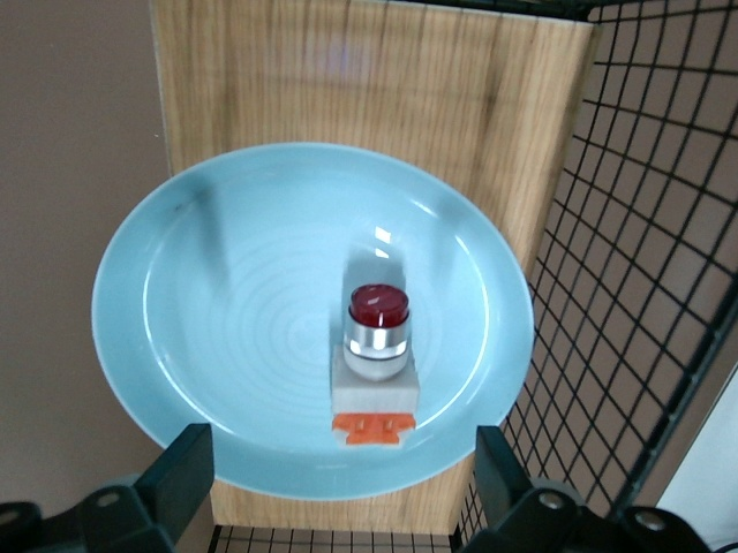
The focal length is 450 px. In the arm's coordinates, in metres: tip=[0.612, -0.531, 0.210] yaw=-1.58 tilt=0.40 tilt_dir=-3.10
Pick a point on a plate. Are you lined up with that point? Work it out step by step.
Plate: pixel (231, 323)
Spot straight below the gripper: (346, 398)
Gap right in the picture: about -0.053 m
Gap up in the picture: about 0.020 m
Picture right, in the arm's axes = (cos(yaw), sin(yaw)) = (cos(-1.58), sin(-1.58)) = (-0.009, -1.000)
Picture up, in the arm's axes = (-sin(yaw), cos(yaw)) = (1.000, -0.009)
Move = gap right * picture right + gap up * picture up = -0.053 * (-0.009, -1.000) + 0.020 * (1.000, -0.009) = (0.020, 0.053) m
New position = tip + move = (0.612, -0.531) + (0.020, 0.053) = (0.632, -0.478) m
Length of the move = sqrt(0.020^2 + 0.053^2) = 0.057 m
Lined up (within 0.02 m)? 0.057 >= 0.02, so no
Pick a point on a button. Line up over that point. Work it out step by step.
Button: pixel (375, 351)
Spot straight below the gripper: (346, 398)
Gap right in the picture: about 0.013 m
Gap up in the picture: about 0.023 m
Picture right, in the arm's axes = (cos(yaw), sin(yaw)) = (cos(-1.58), sin(-1.58)) = (-0.009, -1.000)
Picture up, in the arm's axes = (-sin(yaw), cos(yaw)) = (1.000, -0.009)
Move = gap right * picture right + gap up * picture up = 0.013 * (-0.009, -1.000) + 0.023 * (1.000, -0.009) = (0.023, -0.013) m
New position = tip + move = (0.612, -0.531) + (0.023, -0.013) = (0.635, -0.544) m
Length of the move = sqrt(0.023^2 + (-0.013)^2) = 0.026 m
Lined up before moving (within 0.02 m)? 0.026 >= 0.02, so no
